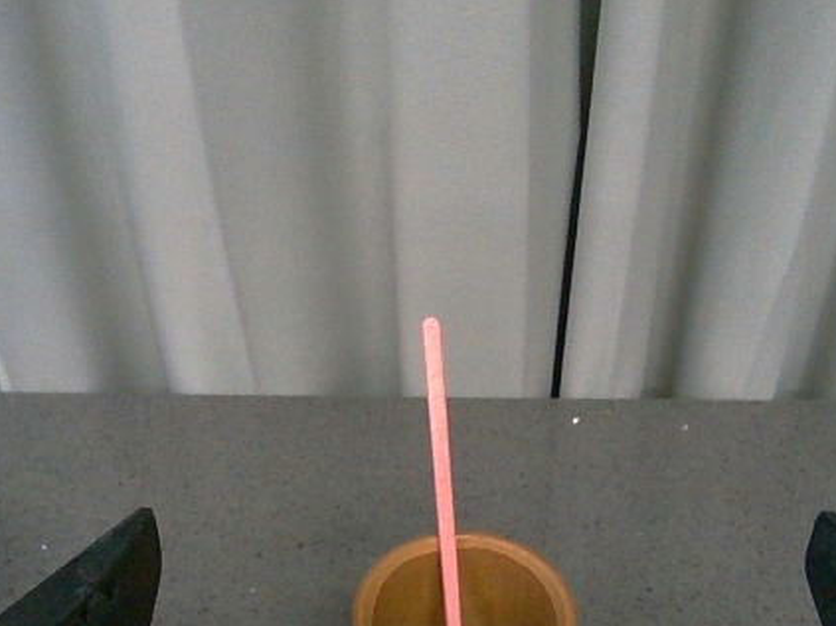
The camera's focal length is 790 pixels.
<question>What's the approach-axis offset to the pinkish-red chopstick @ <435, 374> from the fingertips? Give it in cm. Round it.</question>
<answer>18 cm</answer>
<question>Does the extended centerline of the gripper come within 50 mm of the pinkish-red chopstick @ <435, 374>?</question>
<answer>No</answer>
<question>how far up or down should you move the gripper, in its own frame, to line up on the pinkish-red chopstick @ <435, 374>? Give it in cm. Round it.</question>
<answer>Down by 9 cm</answer>
